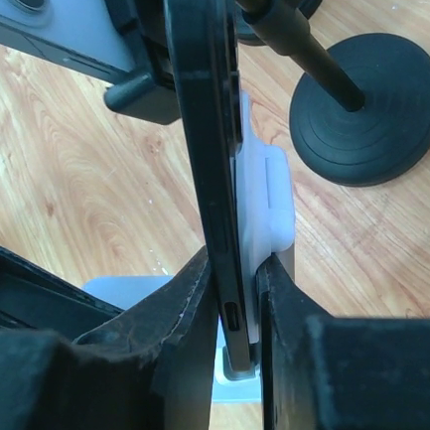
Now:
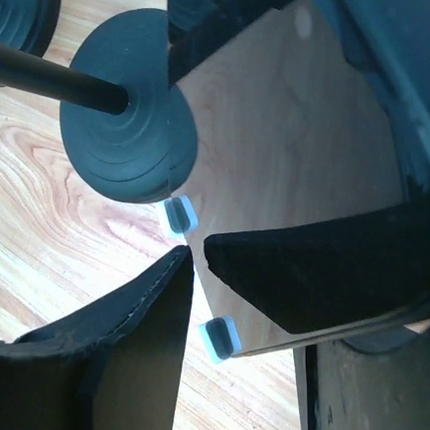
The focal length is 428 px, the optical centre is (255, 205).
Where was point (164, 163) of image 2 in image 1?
[371, 163]
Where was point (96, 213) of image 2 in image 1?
[289, 173]
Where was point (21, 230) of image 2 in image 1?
hidden
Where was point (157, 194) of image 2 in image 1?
[352, 182]
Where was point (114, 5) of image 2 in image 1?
[370, 20]
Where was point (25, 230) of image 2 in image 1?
hidden
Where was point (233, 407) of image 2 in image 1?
hidden
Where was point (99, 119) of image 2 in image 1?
[331, 108]
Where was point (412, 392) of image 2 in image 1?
on the gripper
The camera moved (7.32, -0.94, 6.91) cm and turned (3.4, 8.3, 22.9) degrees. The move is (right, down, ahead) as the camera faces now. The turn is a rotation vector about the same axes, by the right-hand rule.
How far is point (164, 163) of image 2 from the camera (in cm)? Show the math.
Same point in image 1: (371, 163)
Lens distortion: small
Without the rotation = (371, 163) rotated by (-3.4, -8.3, -22.9) degrees = (288, 160)
Shift in x = 288 - 164 = 124 px
Pixels from centre = 288 - 255 = 33 px
Depth = (focal length · move right - pixels from centre · move ahead) / shift = (428 · 7.32 - 33 · 6.91) / 124 = (3132.96 - 228.03) / 124 = 2904.93 / 124 = 23.4 cm
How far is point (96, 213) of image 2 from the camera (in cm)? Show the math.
Same point in image 1: (289, 173)
Lens distortion: small
Without the rotation = (289, 173) rotated by (-3.4, -8.3, -22.9) degrees = (218, 199)
Shift in x = 218 - 96 = 122 px
Pixels from centre = 218 - 255 = -37 px
Depth = (focal length · move right - pixels from centre · move ahead) / shift = (428 · 7.32 - (-37) · 6.91) / 122 = (3132.96 - (-255.67)) / 122 = 3388.63 / 122 = 27.8 cm
